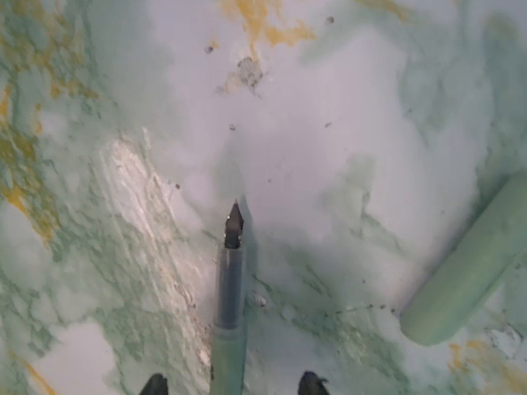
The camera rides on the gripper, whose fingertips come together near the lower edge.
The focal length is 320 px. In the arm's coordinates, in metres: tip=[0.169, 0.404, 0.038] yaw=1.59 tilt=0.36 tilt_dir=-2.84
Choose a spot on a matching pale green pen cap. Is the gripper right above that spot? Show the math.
Matching pale green pen cap: at (478, 264)
Spot straight below the gripper: (232, 357)
Error right in the picture ≈ 0.075 m
Error up in the picture ≈ 0.035 m
Picture right, in the arm's axes = (cos(yaw), sin(yaw)) = (cos(1.59), sin(1.59)) = (-0.019, 1.000)
Picture up, in the arm's axes = (-sin(yaw), cos(yaw)) = (-1.000, -0.019)
Move = error right * picture right + error up * picture up = 0.075 * (-0.019, 1.000) + 0.035 * (-1.000, -0.019) = (-0.036, 0.074) m
Goal = tip + move = (0.169, 0.404) + (-0.036, 0.074) = (0.133, 0.478) m
Length of the move = sqrt((-0.036)^2 + 0.074^2) = 0.082 m
Lined up (within 0.02 m)? 0.082 >= 0.02, so no
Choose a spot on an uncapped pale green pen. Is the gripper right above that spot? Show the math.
Uncapped pale green pen: at (226, 377)
Spot straight below the gripper: (232, 357)
Error right in the picture ≈ -0.002 m
Error up in the picture ≈ -0.007 m
Picture right, in the arm's axes = (cos(yaw), sin(yaw)) = (cos(1.59), sin(1.59)) = (-0.019, 1.000)
Picture up, in the arm's axes = (-sin(yaw), cos(yaw)) = (-1.000, -0.019)
Move = error right * picture right + error up * picture up = -0.002 * (-0.019, 1.000) + (-0.007) * (-1.000, -0.019) = (0.007, -0.002) m
Goal = tip + move = (0.169, 0.404) + (0.007, -0.002) = (0.176, 0.402) m
Length of the move = sqrt(0.007^2 + (-0.002)^2) = 0.007 m
Lined up (within 0.02 m)? 0.007 < 0.02, so yes
